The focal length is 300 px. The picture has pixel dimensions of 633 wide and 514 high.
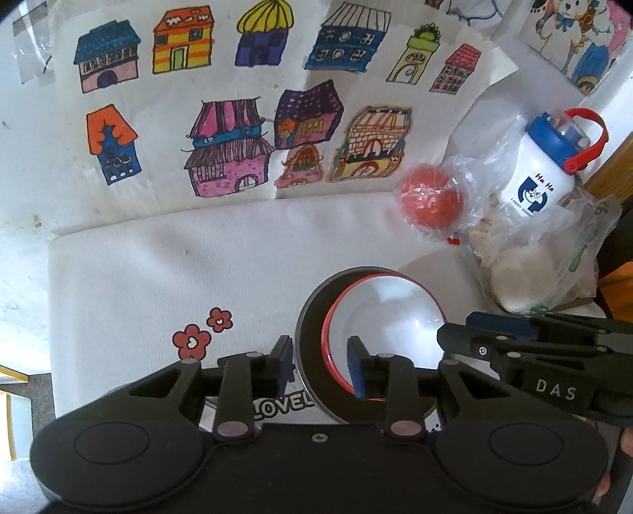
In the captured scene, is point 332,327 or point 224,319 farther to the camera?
point 224,319

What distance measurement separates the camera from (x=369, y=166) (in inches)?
11.56

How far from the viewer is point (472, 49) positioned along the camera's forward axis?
0.589 ft

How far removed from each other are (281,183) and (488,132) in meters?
0.26

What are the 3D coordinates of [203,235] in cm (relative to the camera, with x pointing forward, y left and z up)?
(26.4, 10.9, 3.5)

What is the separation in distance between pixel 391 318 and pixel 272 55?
0.676 feet

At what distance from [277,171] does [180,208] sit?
0.10m

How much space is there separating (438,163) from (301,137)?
177 mm

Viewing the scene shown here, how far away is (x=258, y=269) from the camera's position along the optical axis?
0.26m

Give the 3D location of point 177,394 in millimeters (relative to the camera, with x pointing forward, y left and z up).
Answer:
(72, 40, -35)

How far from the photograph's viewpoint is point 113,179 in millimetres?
204

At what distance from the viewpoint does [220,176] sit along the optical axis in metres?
0.25

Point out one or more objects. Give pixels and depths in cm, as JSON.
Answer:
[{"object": "dark grey plate", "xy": [311, 336], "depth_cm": 19.4}]

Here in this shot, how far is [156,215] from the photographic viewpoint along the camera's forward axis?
25.9cm

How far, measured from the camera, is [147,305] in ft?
0.73

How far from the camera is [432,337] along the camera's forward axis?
7.80 inches

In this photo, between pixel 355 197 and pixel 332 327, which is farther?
pixel 355 197

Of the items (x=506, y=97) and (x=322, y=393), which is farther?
(x=506, y=97)
